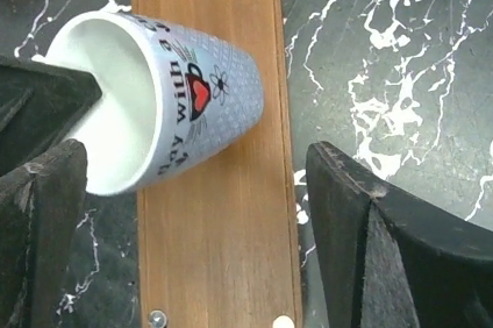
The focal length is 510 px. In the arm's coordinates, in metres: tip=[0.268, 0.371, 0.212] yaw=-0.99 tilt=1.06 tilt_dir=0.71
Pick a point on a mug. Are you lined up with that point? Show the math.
Mug: pixel (173, 112)
Where the gripper would land if it went straight down: (266, 168)
Offset right in the image ≈ -0.013 m
Offset up in the image ≈ 0.015 m
Image right, in the arm's axes = (cos(yaw), sin(yaw)) = (cos(-0.99), sin(-0.99)) = (0.549, -0.836)
Image up, in the arm's axes = (-sin(yaw), cos(yaw)) = (0.836, 0.549)
Move = offset right · image right + offset up · image up = -0.013 · (0.549, -0.836) + 0.015 · (0.836, 0.549) = (0.005, 0.019) m
New position = tip + move = (0.268, 0.371) + (0.005, 0.019) = (0.273, 0.390) m
Distance to move = √(0.005² + 0.019²) = 0.01965 m
Lined up (within 0.02 m)? 0.01965 < 0.02, so yes
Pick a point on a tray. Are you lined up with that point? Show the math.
Tray: pixel (219, 241)
Where the gripper would land if it went straight down: (266, 168)
Offset right in the image ≈ -0.031 m
Offset up in the image ≈ -0.044 m
Image right, in the arm's axes = (cos(yaw), sin(yaw)) = (cos(-0.99), sin(-0.99)) = (0.549, -0.836)
Image up, in the arm's axes = (-sin(yaw), cos(yaw)) = (0.836, 0.549)
Move = offset right · image right + offset up · image up = -0.031 · (0.549, -0.836) + (-0.044) · (0.836, 0.549) = (-0.054, 0.002) m
New position = tip + move = (0.268, 0.371) + (-0.054, 0.002) = (0.214, 0.373) m
Distance to move = √((-0.054)² + 0.002²) = 0.054 m
Lined up (within 0.02 m)? 0.054 ≥ 0.02, so no
